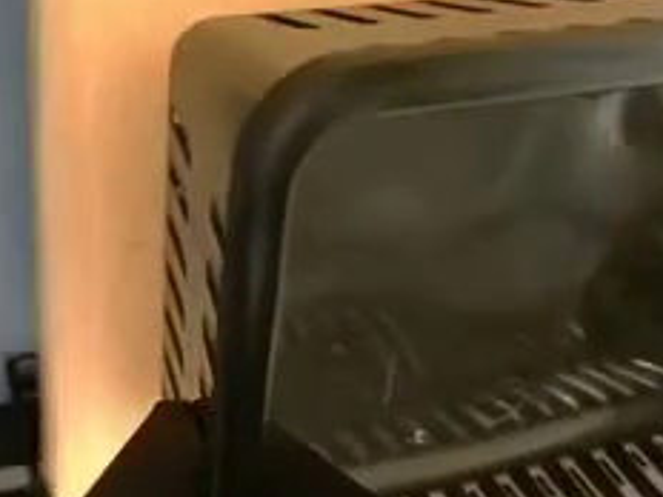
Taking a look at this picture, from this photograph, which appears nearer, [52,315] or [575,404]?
[52,315]

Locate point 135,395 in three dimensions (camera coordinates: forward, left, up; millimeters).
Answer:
(148, 32, -24)

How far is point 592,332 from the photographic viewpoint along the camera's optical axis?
191mm

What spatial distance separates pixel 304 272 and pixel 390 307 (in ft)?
0.065

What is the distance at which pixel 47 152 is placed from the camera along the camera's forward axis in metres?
0.121

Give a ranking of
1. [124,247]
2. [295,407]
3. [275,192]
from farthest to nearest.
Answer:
[295,407] → [124,247] → [275,192]

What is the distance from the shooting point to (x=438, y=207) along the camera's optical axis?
159 millimetres

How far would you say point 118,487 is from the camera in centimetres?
7.7

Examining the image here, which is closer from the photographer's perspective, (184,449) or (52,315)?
(184,449)

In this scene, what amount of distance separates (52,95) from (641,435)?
0.140 meters

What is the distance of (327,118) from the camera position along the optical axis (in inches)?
3.37

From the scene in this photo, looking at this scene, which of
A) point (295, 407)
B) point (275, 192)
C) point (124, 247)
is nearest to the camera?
point (275, 192)

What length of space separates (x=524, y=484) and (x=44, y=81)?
0.402 feet

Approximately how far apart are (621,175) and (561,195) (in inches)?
0.43

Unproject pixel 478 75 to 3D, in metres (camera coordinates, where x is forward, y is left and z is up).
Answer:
(0.093, -0.013, 0.016)

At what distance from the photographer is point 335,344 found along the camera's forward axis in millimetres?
164

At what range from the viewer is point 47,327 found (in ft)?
0.454

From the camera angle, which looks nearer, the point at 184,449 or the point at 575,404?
the point at 184,449

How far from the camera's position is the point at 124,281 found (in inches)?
5.30

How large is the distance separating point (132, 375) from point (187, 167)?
47 millimetres

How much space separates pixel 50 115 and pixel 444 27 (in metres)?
0.050

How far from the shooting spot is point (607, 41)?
10.0 cm

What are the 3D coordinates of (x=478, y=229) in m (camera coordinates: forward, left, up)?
(0.166, -0.023, 0.003)
